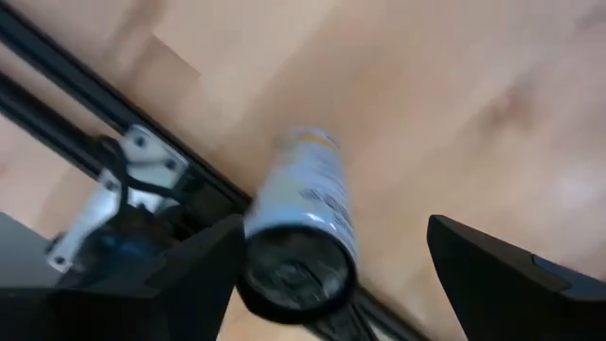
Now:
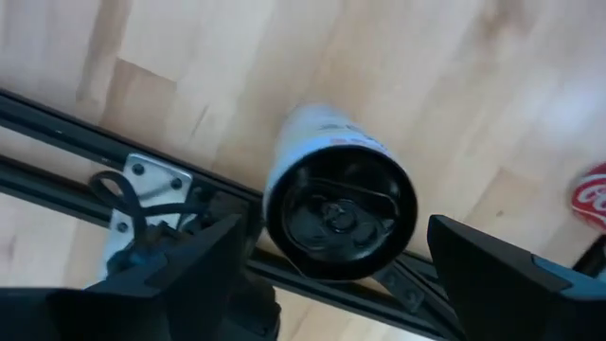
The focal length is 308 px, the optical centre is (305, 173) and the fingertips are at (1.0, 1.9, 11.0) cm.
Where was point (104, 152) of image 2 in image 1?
[112, 114]
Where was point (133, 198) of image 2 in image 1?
[124, 167]
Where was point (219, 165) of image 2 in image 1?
[215, 156]
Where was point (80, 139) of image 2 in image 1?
[94, 97]
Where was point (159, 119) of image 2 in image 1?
[173, 100]
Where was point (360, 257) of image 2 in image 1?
[298, 308]
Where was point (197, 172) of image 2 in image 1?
[193, 159]
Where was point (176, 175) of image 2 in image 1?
[173, 157]
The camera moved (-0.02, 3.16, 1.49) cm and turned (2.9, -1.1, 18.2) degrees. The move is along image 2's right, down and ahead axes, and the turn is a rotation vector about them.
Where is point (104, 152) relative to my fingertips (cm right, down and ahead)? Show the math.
Match in image 1: (112, 114)
Lens distortion: small
Corrected for the turn = (112, 114) rotated by (-2.9, 1.1, -18.2) degrees = (115, 191)
Disparity in y = 191 - 152 = 39 px
Pixels from centre = 191 - 173 = 18 px
Depth = (focal length * move down - pixels from centre * move ahead) / disparity = (308 * 3.16 - 18 * 1.49) / 39 = (973.28 - 26.82) / 39 = 946.46 / 39 = 24.3 cm
Right of the camera: about -16.1 cm
Down from the camera: about -1.8 cm
Offset = (right, down, depth) - fingertips = (-16.1, -1.8, 24.3) - (1.0, 1.9, 11.0) = (-17.1, -3.7, 13.3) cm
If I closed now, would that point be between the fingertips? no
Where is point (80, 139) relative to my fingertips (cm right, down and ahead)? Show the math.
Match in image 1: (94, 97)
Lens distortion: small
Corrected for the turn = (94, 97) rotated by (-2.9, 1.1, -18.2) degrees = (93, 181)
Disparity in y = 181 - 139 = 42 px
Pixels from centre = 181 - 173 = 8 px
Depth = (focal length * move down - pixels from centre * move ahead) / disparity = (308 * 3.16 - 8 * 1.49) / 42 = (973.28 - 11.92) / 42 = 961.36 / 42 = 22.9 cm
Right of the camera: about -17.0 cm
Down from the camera: about -2.6 cm
Offset = (right, down, depth) - fingertips = (-17.0, -2.6, 22.9) - (1.0, 1.9, 11.0) = (-18.0, -4.5, 11.9) cm
If I closed now, would that point be between the fingertips? no
